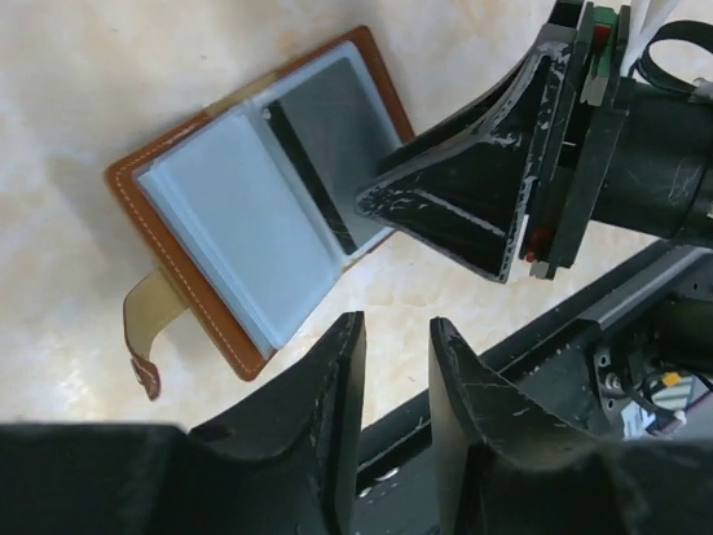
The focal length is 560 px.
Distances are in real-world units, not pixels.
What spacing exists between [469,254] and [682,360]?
11.56 inches

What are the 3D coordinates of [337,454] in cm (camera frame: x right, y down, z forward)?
(-0.3, 3.4, 10.2)

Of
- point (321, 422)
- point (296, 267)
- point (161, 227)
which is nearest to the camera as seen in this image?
point (321, 422)

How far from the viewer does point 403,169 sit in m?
0.242

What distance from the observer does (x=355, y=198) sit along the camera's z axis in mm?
266

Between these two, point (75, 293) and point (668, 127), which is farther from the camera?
point (75, 293)

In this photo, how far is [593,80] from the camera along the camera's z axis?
0.173 metres

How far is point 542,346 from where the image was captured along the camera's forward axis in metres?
0.399

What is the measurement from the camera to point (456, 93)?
0.324m

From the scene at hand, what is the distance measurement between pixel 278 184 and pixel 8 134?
0.105m

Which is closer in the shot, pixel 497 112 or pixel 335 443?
pixel 335 443

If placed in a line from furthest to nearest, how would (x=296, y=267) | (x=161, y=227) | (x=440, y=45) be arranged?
(x=440, y=45)
(x=296, y=267)
(x=161, y=227)

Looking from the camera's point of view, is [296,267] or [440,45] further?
[440,45]

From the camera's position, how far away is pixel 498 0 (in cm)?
33.2

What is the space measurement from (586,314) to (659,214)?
236mm

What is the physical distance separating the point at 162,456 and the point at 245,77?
247 mm

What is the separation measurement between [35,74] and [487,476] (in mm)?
228

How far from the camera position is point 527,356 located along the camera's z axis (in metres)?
0.392

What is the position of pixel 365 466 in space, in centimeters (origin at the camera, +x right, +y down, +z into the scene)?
(0.6, 11.7, 33.1)

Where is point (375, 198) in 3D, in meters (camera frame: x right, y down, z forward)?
(0.009, -0.032, 0.260)

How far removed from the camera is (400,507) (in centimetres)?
34.2

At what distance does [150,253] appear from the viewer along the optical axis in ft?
0.816

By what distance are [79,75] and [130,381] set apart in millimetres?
129
